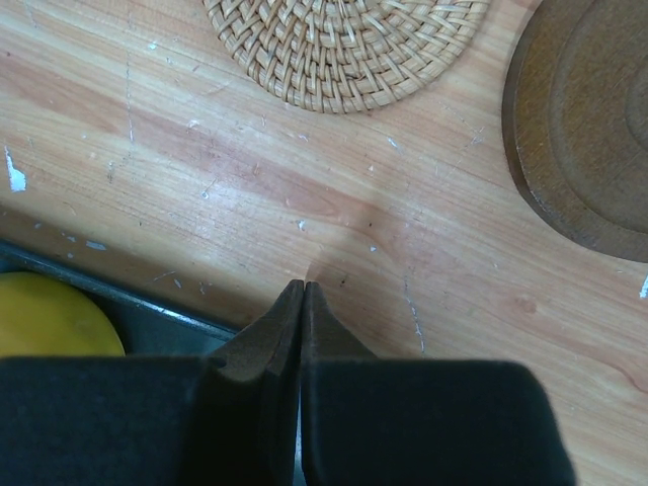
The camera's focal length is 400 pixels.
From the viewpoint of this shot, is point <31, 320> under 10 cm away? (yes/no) no
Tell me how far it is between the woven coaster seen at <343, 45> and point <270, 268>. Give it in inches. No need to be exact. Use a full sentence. In the real scene, the woven coaster seen at <343, 45> and point <270, 268> are separated by 3 in, point to point.
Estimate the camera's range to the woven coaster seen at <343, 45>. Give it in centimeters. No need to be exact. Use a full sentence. Relative to the camera, the woven coaster seen at <343, 45> sits at a depth of 13 cm.
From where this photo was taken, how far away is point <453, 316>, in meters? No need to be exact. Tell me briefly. The distance from the camera to point <453, 316> is 0.16 m.
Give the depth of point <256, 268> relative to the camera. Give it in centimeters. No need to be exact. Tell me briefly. Point <256, 268> appears at a camera distance of 16 cm.
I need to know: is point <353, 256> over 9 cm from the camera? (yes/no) yes
